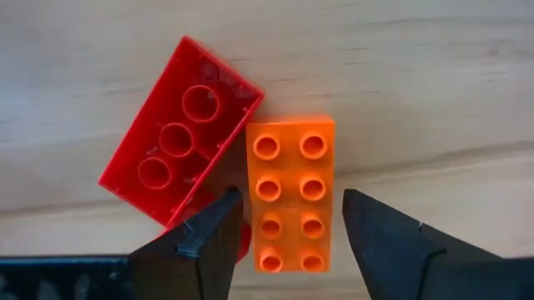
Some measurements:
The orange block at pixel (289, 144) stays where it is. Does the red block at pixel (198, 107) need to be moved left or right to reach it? right
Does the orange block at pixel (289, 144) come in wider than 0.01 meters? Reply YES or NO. YES
